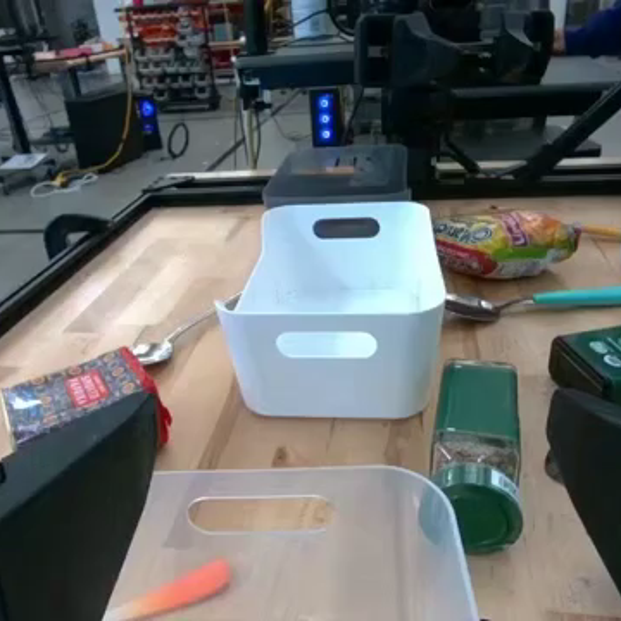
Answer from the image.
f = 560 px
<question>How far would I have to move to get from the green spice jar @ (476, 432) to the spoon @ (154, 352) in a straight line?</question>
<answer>approx. 9.9 in</answer>
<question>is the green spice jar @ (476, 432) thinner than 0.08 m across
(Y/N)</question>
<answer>Y</answer>
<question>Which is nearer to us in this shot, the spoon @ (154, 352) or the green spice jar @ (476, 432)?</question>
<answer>the green spice jar</answer>
